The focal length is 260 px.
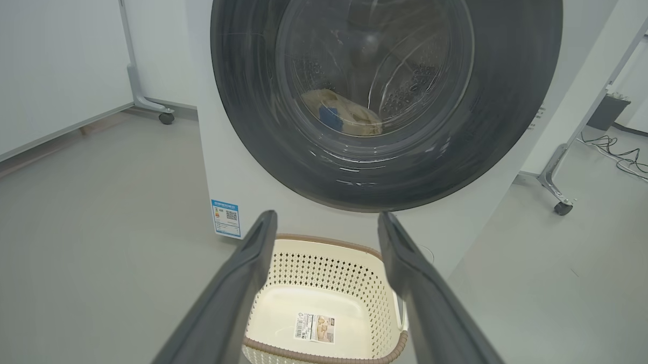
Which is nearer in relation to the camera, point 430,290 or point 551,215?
point 430,290

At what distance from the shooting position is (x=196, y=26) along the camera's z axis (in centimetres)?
40.1

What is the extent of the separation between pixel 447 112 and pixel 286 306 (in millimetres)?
499

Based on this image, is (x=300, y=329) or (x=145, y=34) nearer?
(x=300, y=329)

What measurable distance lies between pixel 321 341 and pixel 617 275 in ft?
3.178

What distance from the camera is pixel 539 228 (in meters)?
0.921

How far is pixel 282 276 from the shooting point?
59.0 cm

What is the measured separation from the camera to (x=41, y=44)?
0.790 m

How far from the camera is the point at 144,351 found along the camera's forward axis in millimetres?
467

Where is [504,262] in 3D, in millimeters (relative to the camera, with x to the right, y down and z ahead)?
(533, 238, 763)

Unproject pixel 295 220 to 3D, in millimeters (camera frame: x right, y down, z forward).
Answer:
(-65, 89, 600)

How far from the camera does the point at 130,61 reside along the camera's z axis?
1.143 m

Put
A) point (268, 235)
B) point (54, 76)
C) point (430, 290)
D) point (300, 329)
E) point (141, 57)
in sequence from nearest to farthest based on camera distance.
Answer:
point (430, 290)
point (268, 235)
point (300, 329)
point (54, 76)
point (141, 57)

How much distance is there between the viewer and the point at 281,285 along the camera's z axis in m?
0.596

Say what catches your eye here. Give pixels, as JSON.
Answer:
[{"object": "clothes", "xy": [353, 113]}]

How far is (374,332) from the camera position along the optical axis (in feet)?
1.712

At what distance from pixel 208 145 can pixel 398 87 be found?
38.3 cm

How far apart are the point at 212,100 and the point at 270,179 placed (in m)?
0.186
